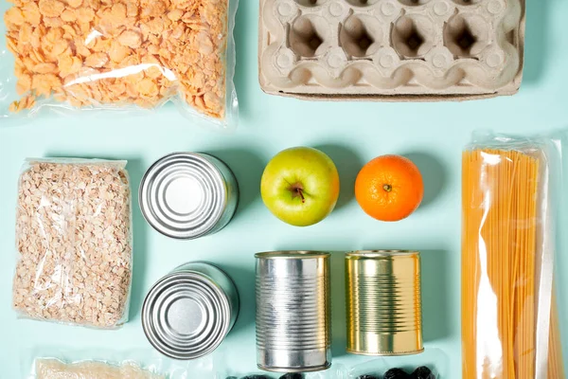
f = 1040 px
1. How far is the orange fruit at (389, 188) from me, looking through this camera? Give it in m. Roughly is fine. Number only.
0.97
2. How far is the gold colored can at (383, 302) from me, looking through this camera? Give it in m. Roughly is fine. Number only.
0.97
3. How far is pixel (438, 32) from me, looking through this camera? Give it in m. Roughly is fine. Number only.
0.94
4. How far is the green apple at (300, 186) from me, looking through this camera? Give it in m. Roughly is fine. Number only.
0.97
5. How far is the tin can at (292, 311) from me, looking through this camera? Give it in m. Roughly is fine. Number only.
0.97
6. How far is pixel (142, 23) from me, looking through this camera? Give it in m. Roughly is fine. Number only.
0.99
